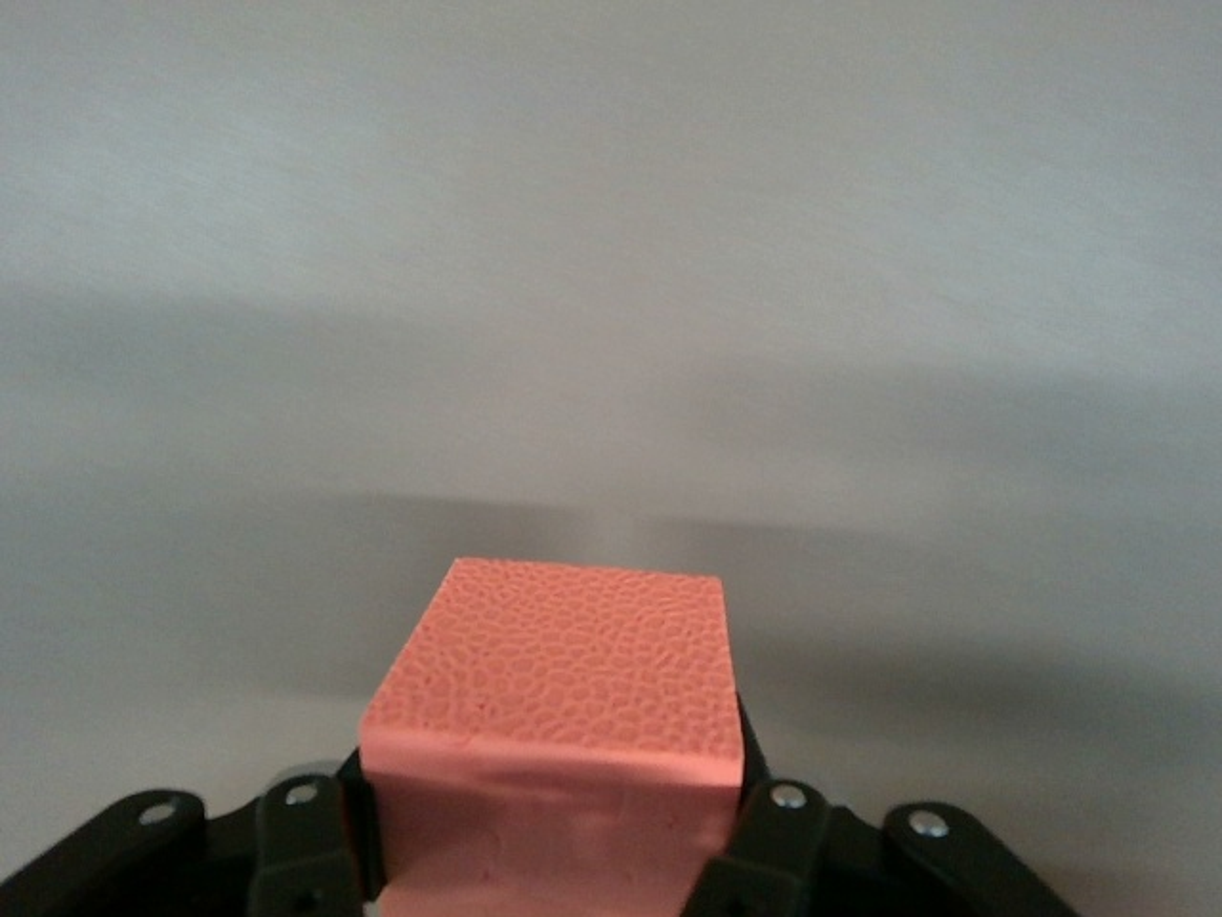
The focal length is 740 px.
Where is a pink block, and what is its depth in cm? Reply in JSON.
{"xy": [554, 736], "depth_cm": 11.2}
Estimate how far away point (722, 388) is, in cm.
24.3
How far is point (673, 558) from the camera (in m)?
0.257
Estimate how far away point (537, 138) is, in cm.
22.8
